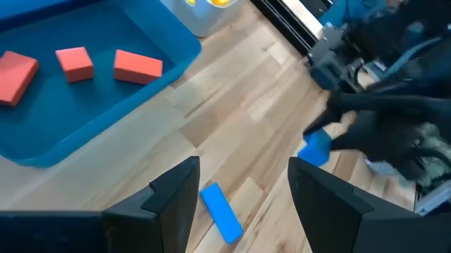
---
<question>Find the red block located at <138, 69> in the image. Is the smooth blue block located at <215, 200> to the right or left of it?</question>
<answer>Right</answer>
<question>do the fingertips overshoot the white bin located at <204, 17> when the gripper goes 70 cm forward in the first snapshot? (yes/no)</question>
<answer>Yes</answer>
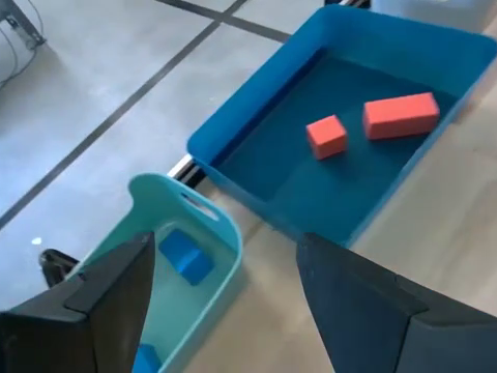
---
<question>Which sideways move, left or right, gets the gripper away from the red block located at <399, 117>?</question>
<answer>Left</answer>
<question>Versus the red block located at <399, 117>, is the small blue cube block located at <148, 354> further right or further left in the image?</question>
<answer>Left</answer>
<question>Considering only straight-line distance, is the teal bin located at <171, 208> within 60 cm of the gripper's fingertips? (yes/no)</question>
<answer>Yes</answer>
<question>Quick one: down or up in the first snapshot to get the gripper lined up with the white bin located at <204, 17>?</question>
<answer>Up</answer>
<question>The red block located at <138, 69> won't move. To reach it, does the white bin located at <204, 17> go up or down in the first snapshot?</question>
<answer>Down</answer>
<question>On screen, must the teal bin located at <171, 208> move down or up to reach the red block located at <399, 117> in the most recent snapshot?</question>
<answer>Up</answer>
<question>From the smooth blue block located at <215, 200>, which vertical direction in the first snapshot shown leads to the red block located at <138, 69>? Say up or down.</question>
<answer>Up</answer>
